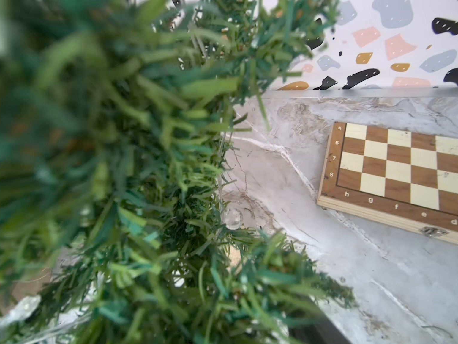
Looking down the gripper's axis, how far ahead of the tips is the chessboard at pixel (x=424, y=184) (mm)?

That'd be 149 millimeters.

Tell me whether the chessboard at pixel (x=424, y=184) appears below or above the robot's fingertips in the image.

In the image, the chessboard at pixel (x=424, y=184) is above the robot's fingertips.

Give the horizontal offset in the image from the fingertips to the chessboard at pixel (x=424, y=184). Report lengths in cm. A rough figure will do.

Probably 25 centimeters right.

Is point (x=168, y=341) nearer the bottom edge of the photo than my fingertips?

Yes.

